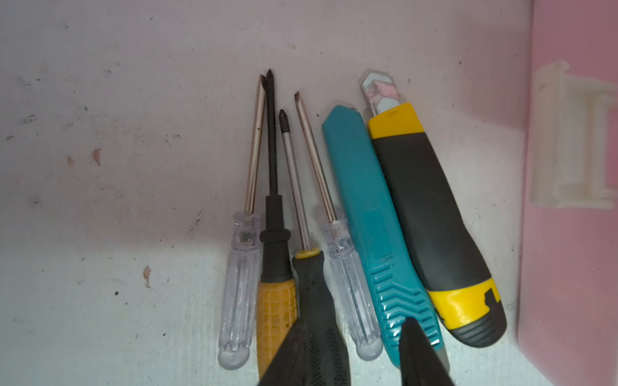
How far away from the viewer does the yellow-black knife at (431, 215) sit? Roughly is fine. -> It's about 0.16 m away.
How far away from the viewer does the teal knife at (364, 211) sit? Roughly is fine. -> It's about 0.16 m away.
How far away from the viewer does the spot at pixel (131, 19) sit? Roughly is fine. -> It's about 0.16 m away.
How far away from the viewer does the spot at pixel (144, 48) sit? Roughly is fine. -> It's about 0.16 m away.
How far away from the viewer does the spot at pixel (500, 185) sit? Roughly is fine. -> It's about 0.17 m away.
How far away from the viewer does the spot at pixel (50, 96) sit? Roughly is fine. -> It's about 0.17 m away.
